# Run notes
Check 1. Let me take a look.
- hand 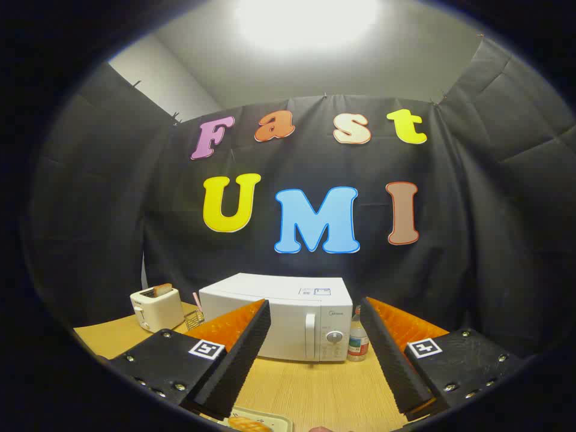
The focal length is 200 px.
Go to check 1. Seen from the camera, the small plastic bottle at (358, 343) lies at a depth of 37.2 centimeters.
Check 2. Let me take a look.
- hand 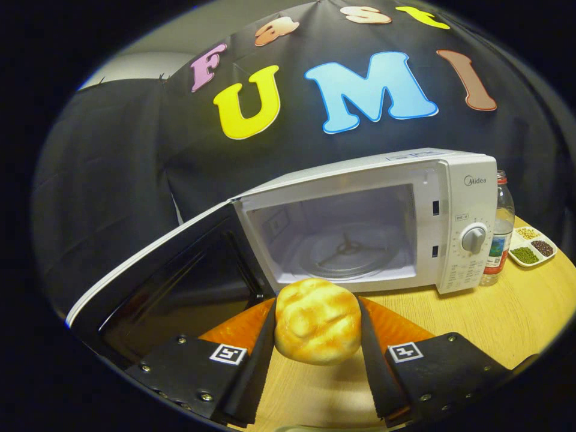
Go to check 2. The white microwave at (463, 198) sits 15.4 centimeters from the camera.
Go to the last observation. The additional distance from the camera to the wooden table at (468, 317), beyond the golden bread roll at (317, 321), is 5.0 centimeters.
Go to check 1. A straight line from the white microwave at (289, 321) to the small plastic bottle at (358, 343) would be 19.4 centimeters long.
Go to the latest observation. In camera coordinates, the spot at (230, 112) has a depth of 64.5 centimeters.
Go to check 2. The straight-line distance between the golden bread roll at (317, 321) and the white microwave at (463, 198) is 20.9 centimeters.
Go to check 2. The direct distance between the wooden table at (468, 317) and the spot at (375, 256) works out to 22.5 centimeters.
